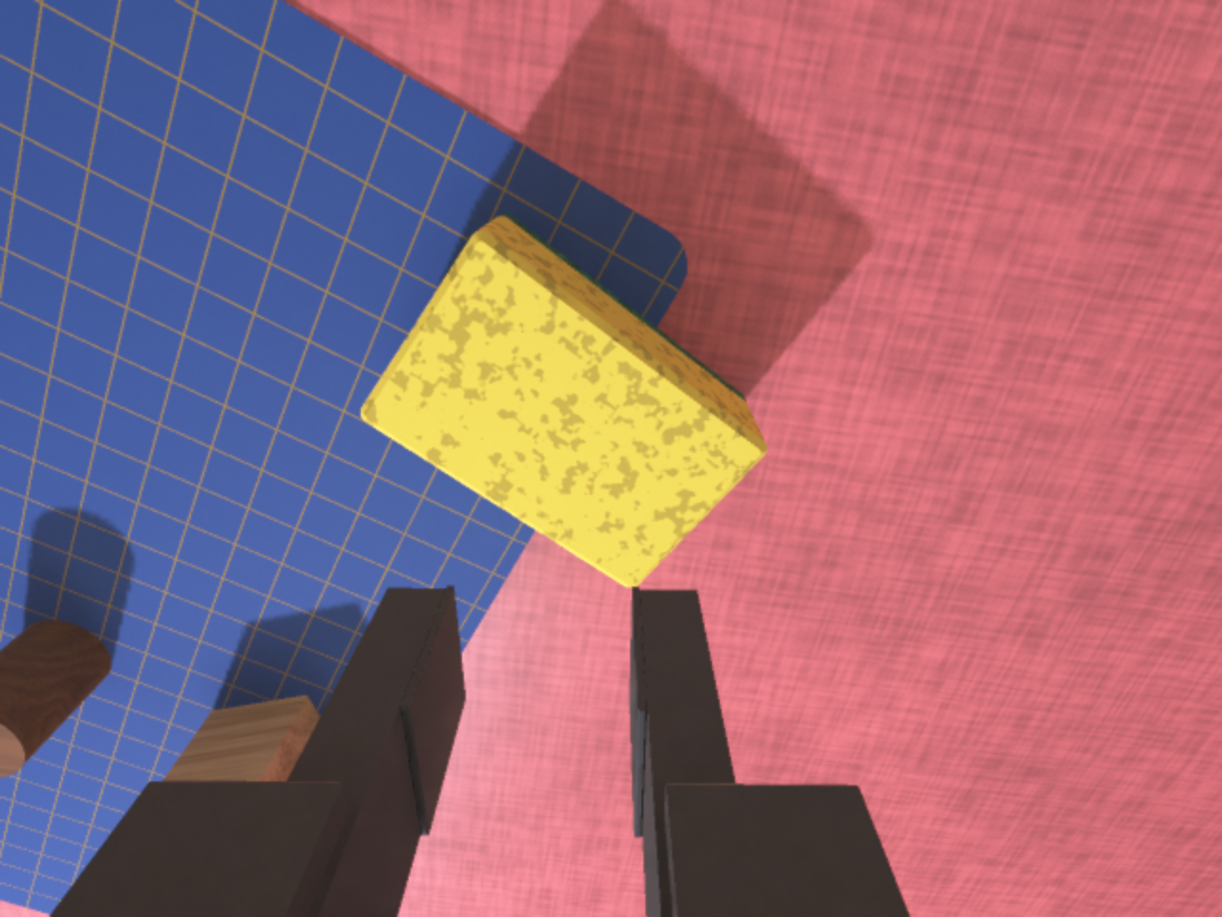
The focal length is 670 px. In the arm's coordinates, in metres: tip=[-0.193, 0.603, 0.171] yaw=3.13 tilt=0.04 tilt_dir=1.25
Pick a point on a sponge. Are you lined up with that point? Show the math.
Sponge: pixel (564, 405)
Going straight down, the gripper lands at: (573, 449)
Offset right in the picture ≈ -0.002 m
Offset up in the picture ≈ 0.012 m
Picture right, in the arm's axes = (cos(yaw), sin(yaw)) = (cos(3.13), sin(3.13)) = (-1.000, 0.012)
Picture up, in the arm's axes = (-sin(yaw), cos(yaw)) = (-0.012, -1.000)
Move = offset right × picture right + offset up × picture up = -0.002 × (-1.000, 0.012) + 0.012 × (-0.012, -1.000) = (0.002, -0.012) m
Goal = tip + move = (-0.193, 0.603) + (0.002, -0.012) = (-0.191, 0.591) m
Distance to move = √(0.002² + (-0.012)²) = 0.012 m
Lined up (within 0.02 m)? 0.012 < 0.02, so yes
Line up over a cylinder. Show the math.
Cylinder: pixel (44, 684)
Going straight down, the gripper lands at: (573, 449)
Offset right in the picture ≈ -0.184 m
Offset up in the picture ≈ -0.099 m
Picture right, in the arm's axes = (cos(yaw), sin(yaw)) = (cos(3.13), sin(3.13)) = (-1.000, 0.012)
Picture up, in the arm's axes = (-sin(yaw), cos(yaw)) = (-0.012, -1.000)
Move = offset right × picture right + offset up × picture up = -0.184 × (-1.000, 0.012) + (-0.099) × (-0.012, -1.000) = (0.185, 0.097) m
Goal = tip + move = (-0.193, 0.603) + (0.185, 0.097) = (-0.008, 0.700) m
Distance to move = √(0.185² + 0.097²) = 0.209 m
Lined up to begin with (within 0.02 m)? 0.209 ≥ 0.02, so no
